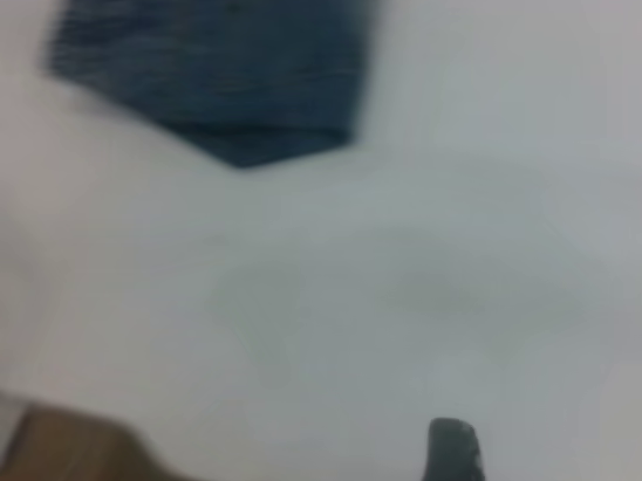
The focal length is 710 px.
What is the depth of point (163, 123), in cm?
60.8
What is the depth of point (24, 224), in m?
0.58
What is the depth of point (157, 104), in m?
0.60
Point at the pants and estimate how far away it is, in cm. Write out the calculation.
Pixel: (222, 73)
Opposite edges: (65, 78), (363, 78)
Apparent size = 363 − 65 = 298 px
Real size ≈ 26.5 cm
Distance from the camera = focal length × real size / apparent size = 710 × 26.5 / 298 = 63.1 cm
